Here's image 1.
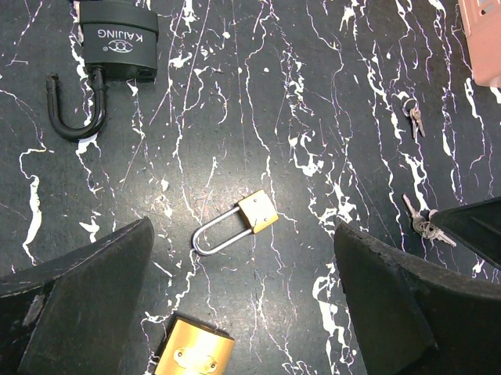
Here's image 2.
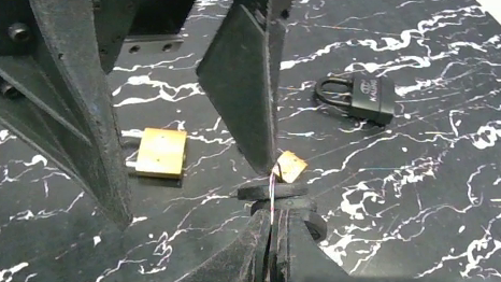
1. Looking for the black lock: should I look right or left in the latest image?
Right
